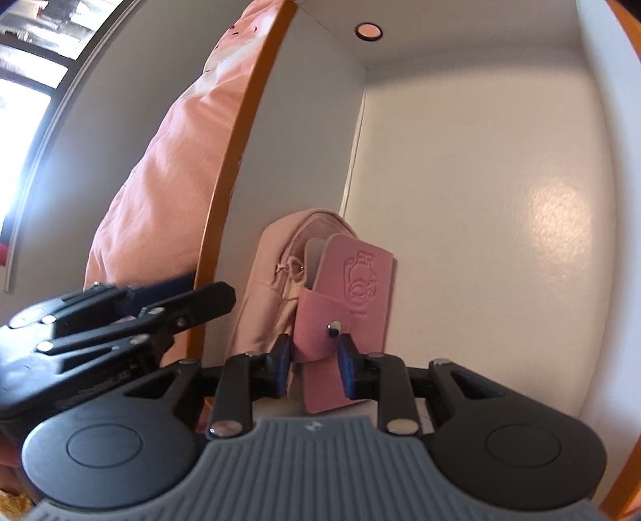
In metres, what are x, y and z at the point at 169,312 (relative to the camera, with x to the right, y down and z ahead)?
(-0.064, 0.019, 0.120)

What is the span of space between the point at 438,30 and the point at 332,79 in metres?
0.099

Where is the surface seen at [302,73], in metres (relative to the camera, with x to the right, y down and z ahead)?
(-0.009, -0.130, 0.171)

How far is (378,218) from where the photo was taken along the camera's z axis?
8.35 inches

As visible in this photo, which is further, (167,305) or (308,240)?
(308,240)

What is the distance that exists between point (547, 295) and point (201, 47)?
156.6cm

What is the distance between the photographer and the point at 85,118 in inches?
31.87

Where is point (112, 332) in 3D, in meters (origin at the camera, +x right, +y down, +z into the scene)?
(-0.081, 0.026, 0.097)

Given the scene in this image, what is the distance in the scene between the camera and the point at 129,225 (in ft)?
0.647

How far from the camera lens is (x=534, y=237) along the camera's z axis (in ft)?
0.463

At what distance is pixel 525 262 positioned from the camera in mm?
144

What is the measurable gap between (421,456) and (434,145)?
0.657 feet

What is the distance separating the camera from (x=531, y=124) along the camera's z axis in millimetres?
143

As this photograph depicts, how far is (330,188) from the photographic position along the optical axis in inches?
8.24

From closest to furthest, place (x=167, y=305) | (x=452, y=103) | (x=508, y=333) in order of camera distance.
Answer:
(x=167, y=305)
(x=508, y=333)
(x=452, y=103)

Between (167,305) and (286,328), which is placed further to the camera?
(286,328)

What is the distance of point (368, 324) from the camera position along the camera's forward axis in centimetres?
16.8

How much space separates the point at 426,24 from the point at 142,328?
0.883 feet

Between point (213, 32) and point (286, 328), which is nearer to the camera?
point (286, 328)

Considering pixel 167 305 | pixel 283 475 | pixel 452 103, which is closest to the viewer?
pixel 283 475

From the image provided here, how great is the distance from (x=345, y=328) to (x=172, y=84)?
1.384m

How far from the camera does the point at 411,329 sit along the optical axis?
0.598ft
